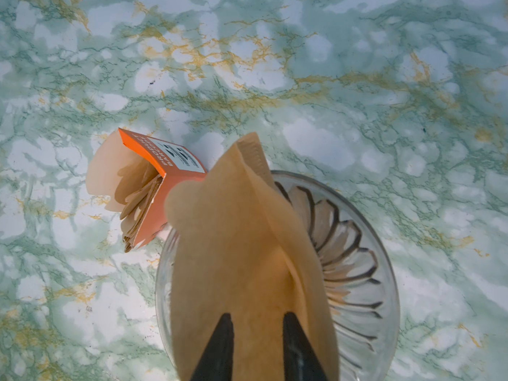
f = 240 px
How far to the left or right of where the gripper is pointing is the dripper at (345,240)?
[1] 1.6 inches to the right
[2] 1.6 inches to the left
[1] 1.6 inches to the right

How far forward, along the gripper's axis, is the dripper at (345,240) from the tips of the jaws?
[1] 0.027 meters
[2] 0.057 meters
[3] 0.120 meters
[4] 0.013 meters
[1] 0.027 meters

